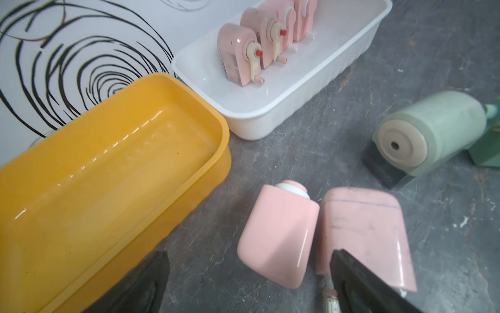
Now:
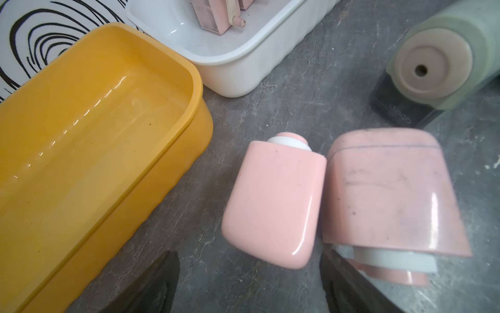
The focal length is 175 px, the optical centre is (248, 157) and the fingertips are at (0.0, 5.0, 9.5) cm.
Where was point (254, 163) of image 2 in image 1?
[265, 203]
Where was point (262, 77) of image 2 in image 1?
[274, 127]
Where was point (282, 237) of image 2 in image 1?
[283, 262]
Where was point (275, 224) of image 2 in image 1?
[278, 252]
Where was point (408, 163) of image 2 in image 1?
[376, 217]
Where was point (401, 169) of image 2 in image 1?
[371, 221]
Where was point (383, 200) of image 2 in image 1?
[357, 243]
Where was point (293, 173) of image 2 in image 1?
[294, 214]
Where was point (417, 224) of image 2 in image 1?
[379, 263]
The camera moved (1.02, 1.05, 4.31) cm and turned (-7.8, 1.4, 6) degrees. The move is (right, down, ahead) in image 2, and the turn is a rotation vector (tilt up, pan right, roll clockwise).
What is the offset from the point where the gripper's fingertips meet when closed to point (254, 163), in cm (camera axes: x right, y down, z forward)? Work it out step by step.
Same point in image 1: (265, 203)
Lens distortion: small, but non-square pixels can throw off triangulation
Depth ≈ 11.2 cm
Right of the camera = (x − centre x) × depth / focal length = (254 − 248) × 11.2 / 175 = 0.4 cm
Down from the camera = (y − centre y) × depth / focal length = (163 − 157) × 11.2 / 175 = 0.4 cm
From the fingertips = (right, down, depth) − fingertips = (0.4, 0.4, 11.2) − (0.0, 5.0, 9.5) = (0.4, -4.6, 1.7) cm
If I closed now, would that point be between the fingertips? no
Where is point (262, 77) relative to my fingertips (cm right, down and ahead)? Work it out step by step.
Same point in image 1: (274, 127)
Lens distortion: small, but non-square pixels can throw off triangulation
Depth ≈ 22.3 cm
Right of the camera ≈ 1.8 cm
Down from the camera ≈ -9.6 cm
From the fingertips = (right, down, depth) − fingertips = (1.8, -9.6, 22.3) − (0.0, 5.0, 9.5) = (1.8, -14.6, 12.8) cm
If I closed now, would that point be between the fingertips? no
